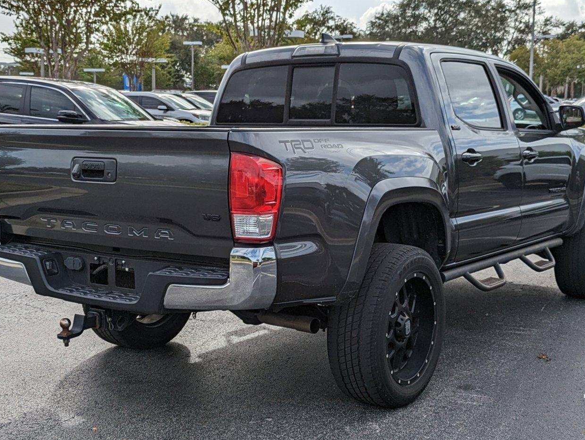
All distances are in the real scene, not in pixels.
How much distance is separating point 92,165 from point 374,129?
145cm

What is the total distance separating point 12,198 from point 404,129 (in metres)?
2.18

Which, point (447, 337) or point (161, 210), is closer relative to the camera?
point (161, 210)

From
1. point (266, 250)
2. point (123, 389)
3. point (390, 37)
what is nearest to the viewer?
point (266, 250)

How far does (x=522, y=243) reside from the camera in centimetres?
549

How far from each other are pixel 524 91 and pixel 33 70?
2106 inches

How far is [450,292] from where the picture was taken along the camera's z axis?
6692 mm

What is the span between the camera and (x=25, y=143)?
12.7 feet

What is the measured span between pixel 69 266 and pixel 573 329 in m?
3.67

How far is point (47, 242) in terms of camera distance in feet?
13.0

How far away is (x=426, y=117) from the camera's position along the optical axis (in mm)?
4500

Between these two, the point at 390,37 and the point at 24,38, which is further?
the point at 390,37

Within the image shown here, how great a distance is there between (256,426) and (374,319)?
0.80 m

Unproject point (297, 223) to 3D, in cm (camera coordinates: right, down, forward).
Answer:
(2, 1, 335)

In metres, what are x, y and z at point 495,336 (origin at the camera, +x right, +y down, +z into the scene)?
(1.44, 0.82, 5.35)

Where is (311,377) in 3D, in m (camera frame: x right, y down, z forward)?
(0.11, 0.93, 4.46)

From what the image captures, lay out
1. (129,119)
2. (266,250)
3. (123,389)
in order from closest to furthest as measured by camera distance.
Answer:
(266,250) → (123,389) → (129,119)

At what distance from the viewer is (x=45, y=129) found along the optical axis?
3784 mm

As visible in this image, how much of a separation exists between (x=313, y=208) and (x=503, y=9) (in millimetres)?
69585

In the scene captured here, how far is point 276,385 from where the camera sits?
4325 mm

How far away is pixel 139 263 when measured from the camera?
356 centimetres

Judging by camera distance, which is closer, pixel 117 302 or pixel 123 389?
pixel 117 302

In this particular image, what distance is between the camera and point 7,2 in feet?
83.3
